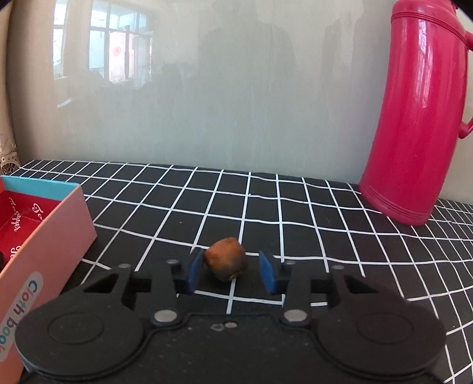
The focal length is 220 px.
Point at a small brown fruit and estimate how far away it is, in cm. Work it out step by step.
Position in the image: (227, 263)
Opposite edges: (211, 270), (243, 247)
Apparent size = sqrt((243 - 211)**2 + (270 - 247)**2) = 39 px
Actual size ~ 2.8 cm
Distance from the camera = focal length * actual size / apparent size = 220 * 2.8 / 39 = 15.8 cm
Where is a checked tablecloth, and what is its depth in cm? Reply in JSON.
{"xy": [296, 206], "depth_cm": 25.0}
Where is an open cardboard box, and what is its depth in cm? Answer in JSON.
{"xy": [44, 236], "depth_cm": 10.9}
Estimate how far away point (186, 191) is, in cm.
26.4
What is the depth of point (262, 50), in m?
0.255
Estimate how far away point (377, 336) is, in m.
0.040
